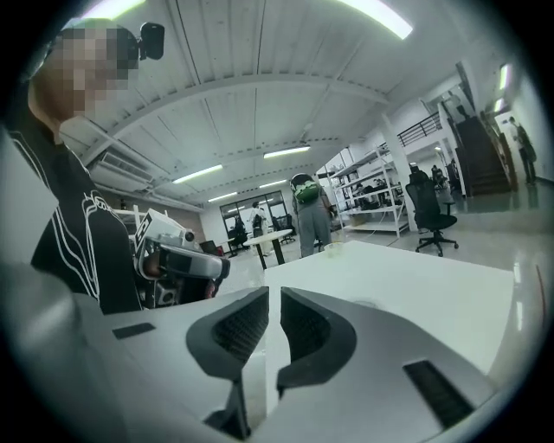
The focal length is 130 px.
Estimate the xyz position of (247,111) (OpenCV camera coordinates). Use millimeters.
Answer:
(-423, -1612, 1543)

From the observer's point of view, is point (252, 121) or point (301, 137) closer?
point (252, 121)

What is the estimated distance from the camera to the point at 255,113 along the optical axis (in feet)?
5.392

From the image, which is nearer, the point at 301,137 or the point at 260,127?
the point at 260,127

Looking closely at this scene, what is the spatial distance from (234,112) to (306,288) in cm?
220.5

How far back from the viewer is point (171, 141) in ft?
4.988

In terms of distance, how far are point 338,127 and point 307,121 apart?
93.7 centimetres

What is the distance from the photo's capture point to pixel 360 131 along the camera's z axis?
2.320 m

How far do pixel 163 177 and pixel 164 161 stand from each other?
601 millimetres

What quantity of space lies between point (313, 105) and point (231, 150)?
1.785 metres

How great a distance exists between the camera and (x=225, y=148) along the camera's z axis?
2.289m

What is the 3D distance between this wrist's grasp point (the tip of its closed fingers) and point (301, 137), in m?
3.220

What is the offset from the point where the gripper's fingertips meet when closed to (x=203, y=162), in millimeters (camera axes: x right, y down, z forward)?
(-1554, -1335, 2356)

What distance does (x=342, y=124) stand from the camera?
2341 millimetres

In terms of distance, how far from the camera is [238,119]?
1.664m

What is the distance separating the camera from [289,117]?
6.258 feet

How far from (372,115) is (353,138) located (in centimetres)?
77.6

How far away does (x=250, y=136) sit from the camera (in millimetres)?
2174

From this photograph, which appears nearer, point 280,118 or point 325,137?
point 280,118

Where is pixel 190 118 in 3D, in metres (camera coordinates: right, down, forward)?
(-1.146, -1.391, 1.286)

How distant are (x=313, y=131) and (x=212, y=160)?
2.310 m

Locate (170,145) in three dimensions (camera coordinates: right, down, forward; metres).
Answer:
(-1.716, -1.227, 1.582)

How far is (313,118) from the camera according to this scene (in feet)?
6.766

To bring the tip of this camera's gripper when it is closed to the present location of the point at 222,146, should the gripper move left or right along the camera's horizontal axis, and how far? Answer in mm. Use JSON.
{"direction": "left", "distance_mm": 1033}
